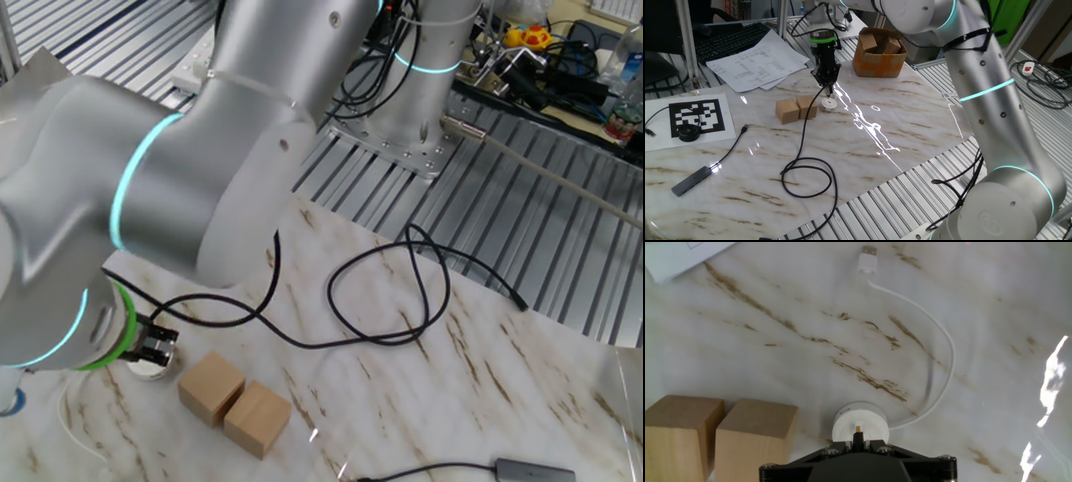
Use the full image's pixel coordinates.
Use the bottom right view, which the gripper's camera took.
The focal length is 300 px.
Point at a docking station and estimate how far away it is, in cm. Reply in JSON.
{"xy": [859, 422], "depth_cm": 30.4}
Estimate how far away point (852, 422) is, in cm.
30.4
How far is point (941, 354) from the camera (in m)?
0.30
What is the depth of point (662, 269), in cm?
26.1
